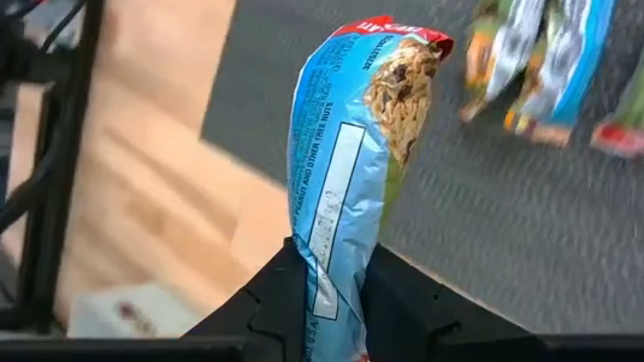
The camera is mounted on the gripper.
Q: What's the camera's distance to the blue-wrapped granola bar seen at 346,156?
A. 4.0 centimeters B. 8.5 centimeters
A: B.
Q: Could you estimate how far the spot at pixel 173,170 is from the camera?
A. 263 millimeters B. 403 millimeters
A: B.
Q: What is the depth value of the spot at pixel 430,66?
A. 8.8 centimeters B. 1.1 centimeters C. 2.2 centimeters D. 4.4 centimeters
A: A.
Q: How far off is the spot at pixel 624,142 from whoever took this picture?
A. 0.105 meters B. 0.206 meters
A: B.
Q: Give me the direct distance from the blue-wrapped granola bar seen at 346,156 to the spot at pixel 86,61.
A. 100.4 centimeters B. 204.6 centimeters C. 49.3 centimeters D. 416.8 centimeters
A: C.
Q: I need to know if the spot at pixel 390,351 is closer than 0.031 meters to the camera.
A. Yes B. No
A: B.
